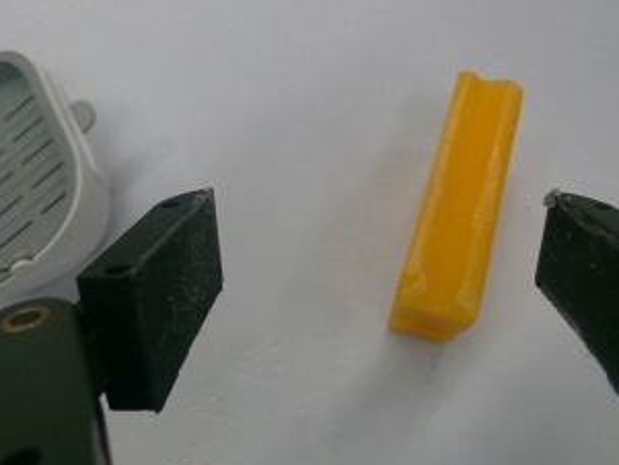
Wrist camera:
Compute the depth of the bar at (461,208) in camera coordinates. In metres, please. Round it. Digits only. 0.16
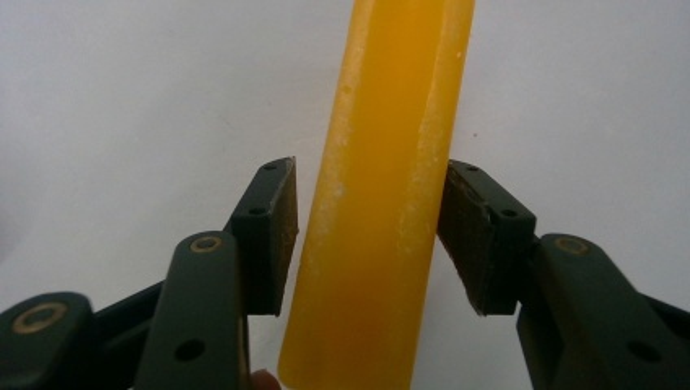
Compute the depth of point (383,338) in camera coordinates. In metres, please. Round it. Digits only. 0.08
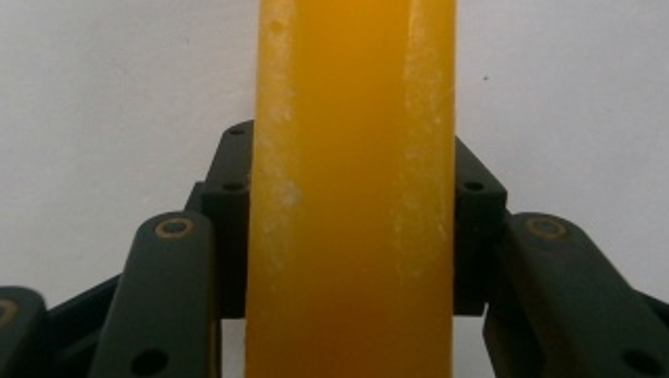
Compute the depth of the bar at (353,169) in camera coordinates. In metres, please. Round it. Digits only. 0.07
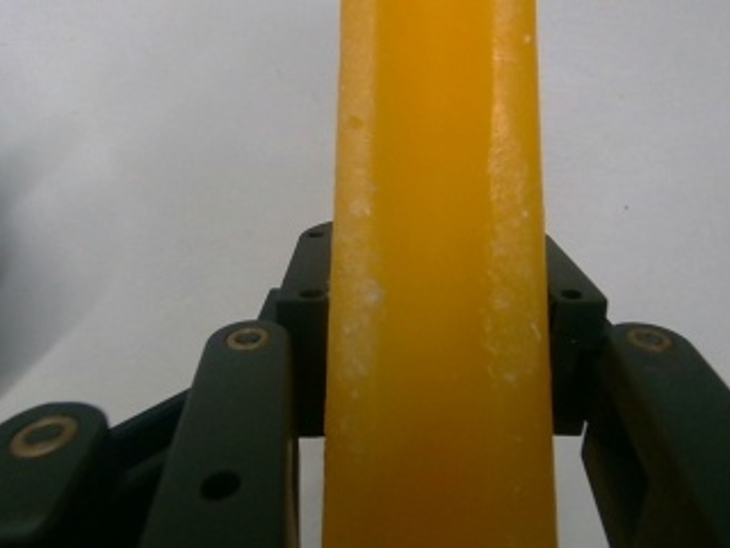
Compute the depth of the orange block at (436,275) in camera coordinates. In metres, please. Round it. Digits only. 0.07
